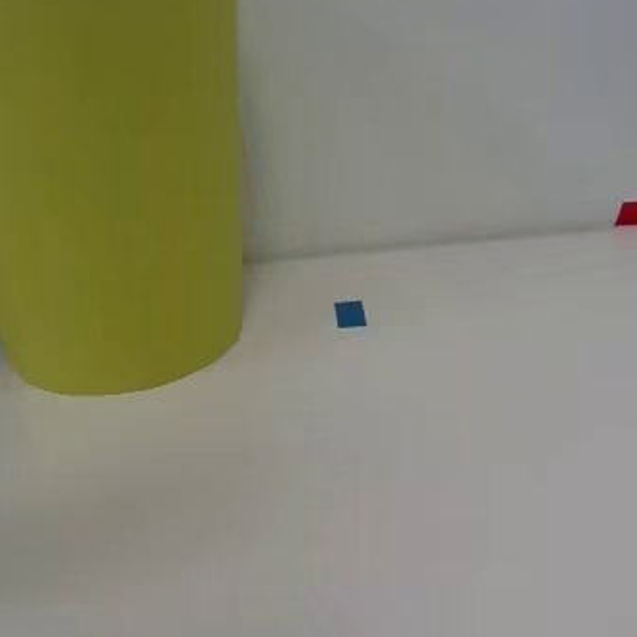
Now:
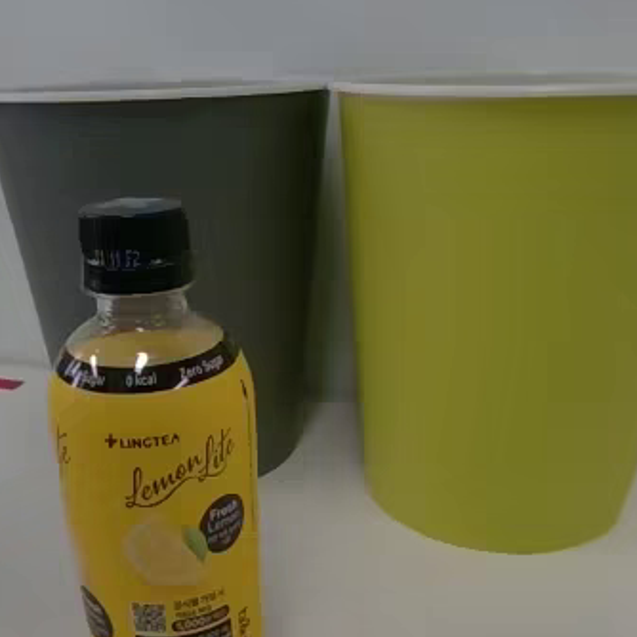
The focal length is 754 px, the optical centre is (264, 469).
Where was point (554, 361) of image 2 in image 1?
[110, 199]
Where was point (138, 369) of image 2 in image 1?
out of view
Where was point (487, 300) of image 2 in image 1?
[28, 151]
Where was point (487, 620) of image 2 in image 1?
[118, 450]
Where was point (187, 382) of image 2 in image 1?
out of view
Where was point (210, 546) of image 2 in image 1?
out of view
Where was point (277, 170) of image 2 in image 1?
out of view
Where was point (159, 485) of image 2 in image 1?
out of view
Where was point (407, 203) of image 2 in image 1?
out of view
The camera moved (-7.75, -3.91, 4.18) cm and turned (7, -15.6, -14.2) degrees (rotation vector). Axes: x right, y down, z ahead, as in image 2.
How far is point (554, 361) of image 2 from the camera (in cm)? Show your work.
In image 1: (110, 199)
Lens distortion: small
Without the rotation = (110, 199) rotated by (-7, 15.6, 14.2) degrees = (374, 297)
Parallax in x = 374 - 554 = -180 px
Pixels from centre = 374 - 264 = 110 px
Depth = (focal length · move right - pixels from centre · move ahead) / parallax = (754 · (-7.75) - 110 · 4.18) / (-180) = (-5843.5 - 459.8) / (-180) = -6303.3 / (-180) = 35.0 cm
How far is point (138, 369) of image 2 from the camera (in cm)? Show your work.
In image 1: out of view, so can't triangulate
Depth ≈ 20.4 cm
